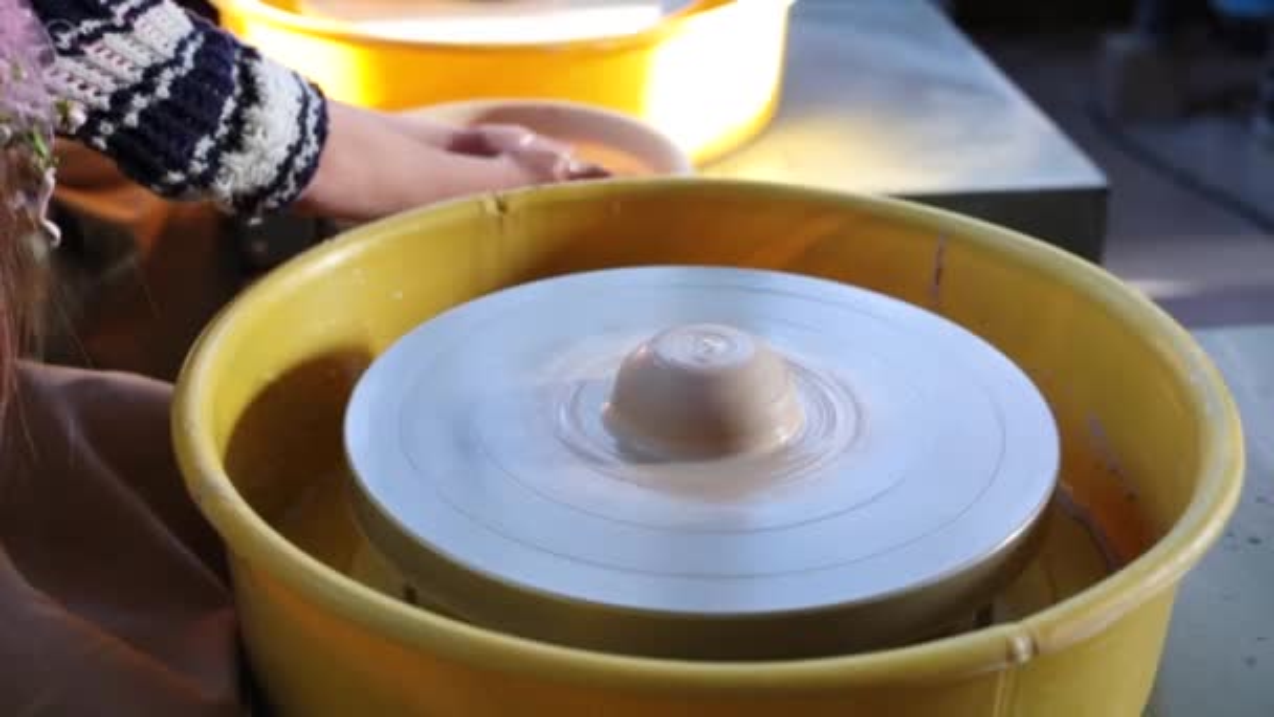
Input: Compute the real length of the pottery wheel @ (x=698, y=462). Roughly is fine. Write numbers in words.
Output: Twenty-nine centimetres.
